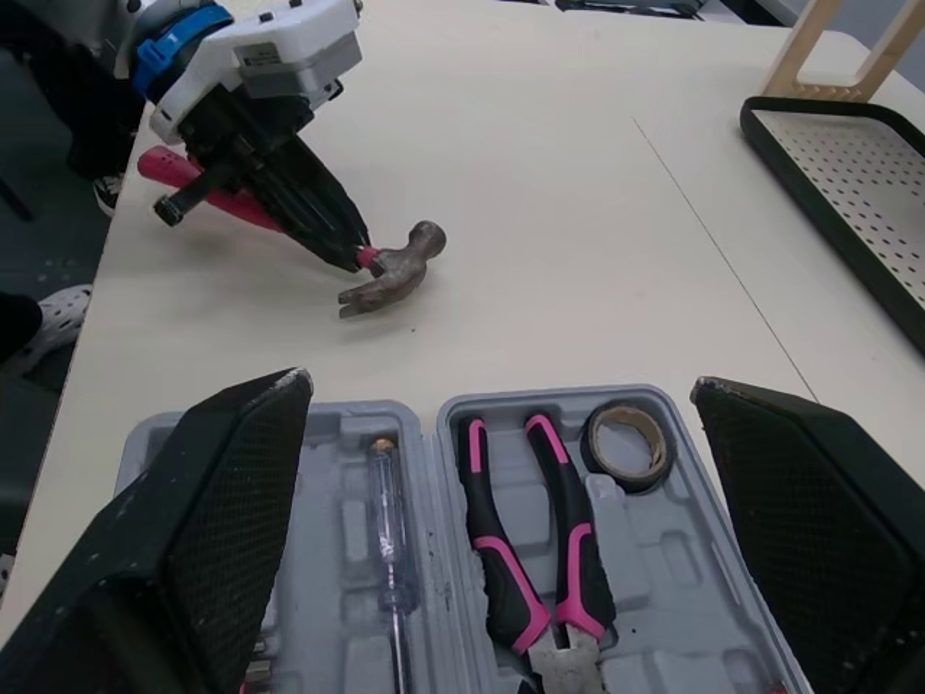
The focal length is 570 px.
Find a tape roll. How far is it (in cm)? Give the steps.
Location: (612, 412)
Opposite edges: (585, 422), (668, 470)
Size in the image = sqrt((668 - 585)^2 + (470 - 422)^2) = 96 px
Actual size: about 4.3 cm
Distance = focal length * actual size / size in the image = 570 * 4.3 / 96 = 25.5 cm
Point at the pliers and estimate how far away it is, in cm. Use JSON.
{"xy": [522, 625], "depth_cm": 20.4}
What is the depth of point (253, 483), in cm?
7.5
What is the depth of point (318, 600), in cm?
20.6
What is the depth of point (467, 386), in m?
0.285
